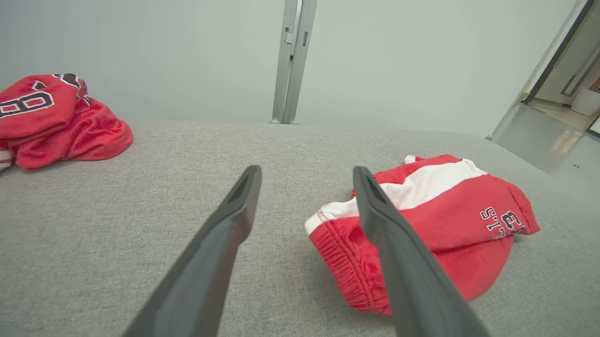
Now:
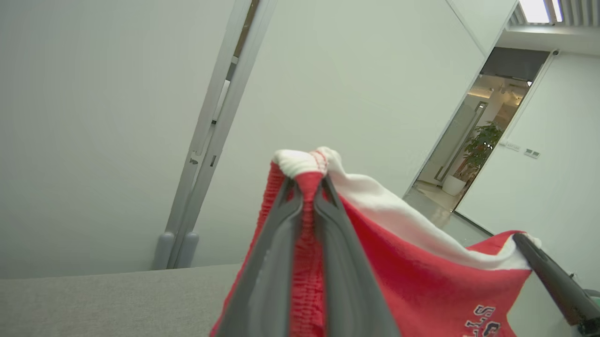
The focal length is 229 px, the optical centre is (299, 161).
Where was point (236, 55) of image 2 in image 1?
out of view
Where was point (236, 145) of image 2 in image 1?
[327, 18]
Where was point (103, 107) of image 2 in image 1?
out of view
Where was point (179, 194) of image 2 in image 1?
[278, 80]
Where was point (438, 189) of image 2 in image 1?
[564, 109]
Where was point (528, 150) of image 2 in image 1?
out of view
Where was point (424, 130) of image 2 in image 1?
out of view
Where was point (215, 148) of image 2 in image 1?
[306, 23]
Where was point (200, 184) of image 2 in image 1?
[296, 67]
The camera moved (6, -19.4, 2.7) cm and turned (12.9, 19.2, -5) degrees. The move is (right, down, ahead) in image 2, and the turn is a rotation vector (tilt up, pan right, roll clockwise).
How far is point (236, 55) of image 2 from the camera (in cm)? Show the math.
Same point in image 1: out of view, so can't triangulate
Depth ≈ 54.2 cm
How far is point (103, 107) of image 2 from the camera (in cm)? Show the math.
Same point in image 1: out of view, so can't triangulate
Depth ≈ 46.0 cm
